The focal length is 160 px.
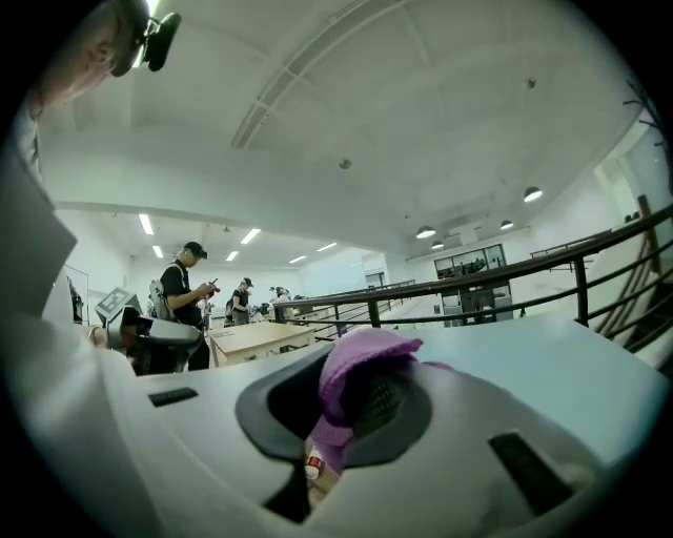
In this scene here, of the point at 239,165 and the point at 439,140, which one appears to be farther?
the point at 439,140

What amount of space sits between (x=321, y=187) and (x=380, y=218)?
236.5 centimetres

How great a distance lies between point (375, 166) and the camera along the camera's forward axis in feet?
9.848

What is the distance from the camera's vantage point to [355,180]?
131.85 inches

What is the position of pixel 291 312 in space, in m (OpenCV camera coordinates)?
(-0.711, 0.709, 2.258)

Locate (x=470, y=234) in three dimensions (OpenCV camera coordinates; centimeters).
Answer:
(527.7, -122.9, 522.4)

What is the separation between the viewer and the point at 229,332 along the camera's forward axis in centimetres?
143.4

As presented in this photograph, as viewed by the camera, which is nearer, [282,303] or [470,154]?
[282,303]

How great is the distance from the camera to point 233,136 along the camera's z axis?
5.559ft

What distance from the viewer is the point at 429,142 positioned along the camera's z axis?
2.387m

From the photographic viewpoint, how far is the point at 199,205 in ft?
4.985

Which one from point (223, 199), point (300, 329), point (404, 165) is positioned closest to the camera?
point (300, 329)

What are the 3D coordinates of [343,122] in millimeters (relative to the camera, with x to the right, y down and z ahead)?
(65, -2322, 2043)

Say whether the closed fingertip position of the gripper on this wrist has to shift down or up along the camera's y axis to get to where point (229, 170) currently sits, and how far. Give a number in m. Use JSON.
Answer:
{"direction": "up", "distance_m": 1.443}

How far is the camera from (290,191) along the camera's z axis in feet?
8.670

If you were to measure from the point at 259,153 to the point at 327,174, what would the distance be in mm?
1460

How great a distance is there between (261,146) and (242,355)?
3063 millimetres

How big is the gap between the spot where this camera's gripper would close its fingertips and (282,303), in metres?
2.061

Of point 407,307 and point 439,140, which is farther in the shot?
point 407,307

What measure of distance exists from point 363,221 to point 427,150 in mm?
2334

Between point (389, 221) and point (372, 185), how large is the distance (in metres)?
1.876

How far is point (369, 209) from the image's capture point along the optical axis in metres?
4.427

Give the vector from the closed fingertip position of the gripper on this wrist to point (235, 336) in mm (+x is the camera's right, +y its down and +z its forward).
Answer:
(-960, 611, 1130)

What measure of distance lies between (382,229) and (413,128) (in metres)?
3.218

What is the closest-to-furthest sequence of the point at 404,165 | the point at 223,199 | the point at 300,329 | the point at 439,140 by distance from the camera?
the point at 300,329
the point at 223,199
the point at 439,140
the point at 404,165

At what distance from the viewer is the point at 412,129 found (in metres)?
2.170

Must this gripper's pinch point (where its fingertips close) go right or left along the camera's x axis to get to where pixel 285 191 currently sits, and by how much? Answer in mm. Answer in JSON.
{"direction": "left", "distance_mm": 942}
